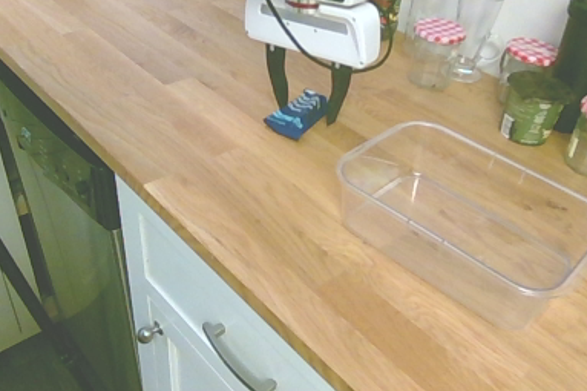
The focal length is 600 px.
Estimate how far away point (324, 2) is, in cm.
71.8
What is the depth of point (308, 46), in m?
0.78
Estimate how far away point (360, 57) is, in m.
0.74
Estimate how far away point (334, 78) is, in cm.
78.7
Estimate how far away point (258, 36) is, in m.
0.82
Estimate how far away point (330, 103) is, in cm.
81.0
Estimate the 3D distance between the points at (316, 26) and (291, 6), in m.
0.04
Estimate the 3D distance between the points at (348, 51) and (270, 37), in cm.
12.6
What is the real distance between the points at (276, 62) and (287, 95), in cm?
5.7
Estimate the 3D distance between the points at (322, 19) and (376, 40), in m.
0.07
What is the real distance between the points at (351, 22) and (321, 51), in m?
0.07
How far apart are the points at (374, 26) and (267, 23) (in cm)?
15.6
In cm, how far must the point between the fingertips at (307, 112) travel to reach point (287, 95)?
4.2
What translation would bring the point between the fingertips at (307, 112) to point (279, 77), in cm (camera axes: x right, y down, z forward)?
-3.9, -4.8, -1.2
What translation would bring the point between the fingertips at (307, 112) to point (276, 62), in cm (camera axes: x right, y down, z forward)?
-4.3, -6.8, -2.1
